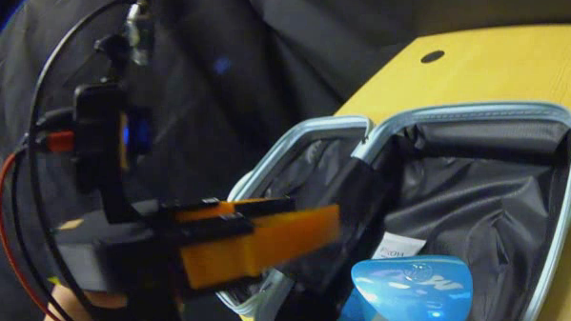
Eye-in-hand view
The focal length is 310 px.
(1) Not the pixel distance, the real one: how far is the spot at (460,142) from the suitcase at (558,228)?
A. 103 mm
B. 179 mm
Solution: B
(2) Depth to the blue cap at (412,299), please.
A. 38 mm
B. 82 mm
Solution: B
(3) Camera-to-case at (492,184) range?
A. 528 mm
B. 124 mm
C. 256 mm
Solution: C
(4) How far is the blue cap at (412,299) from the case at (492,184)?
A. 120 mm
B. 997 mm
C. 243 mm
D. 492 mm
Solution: C
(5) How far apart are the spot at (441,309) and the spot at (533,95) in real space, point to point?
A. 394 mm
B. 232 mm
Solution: A
